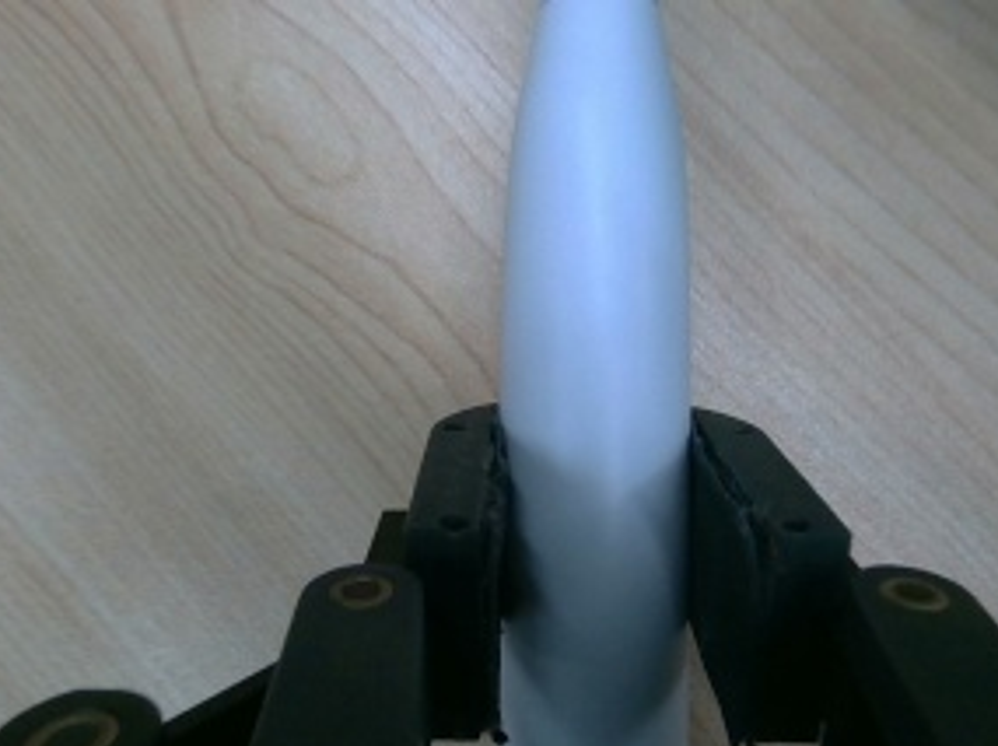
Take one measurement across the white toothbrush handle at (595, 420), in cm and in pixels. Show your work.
Actual size ~ 2.2 cm
Opposite edges: (502, 420), (688, 420)
Size in the image = 688 - 502 = 186 px
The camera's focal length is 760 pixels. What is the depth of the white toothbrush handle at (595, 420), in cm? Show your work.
Depth = focal length * actual size / size in the image = 760 * 2.2 / 186 = 9.0 cm
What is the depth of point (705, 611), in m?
0.086
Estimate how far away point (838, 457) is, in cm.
11.5
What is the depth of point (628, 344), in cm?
8.5
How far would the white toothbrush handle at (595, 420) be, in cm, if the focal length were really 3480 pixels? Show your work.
Depth = focal length * actual size / size in the image = 3480 * 2.2 / 186 = 41.2 cm
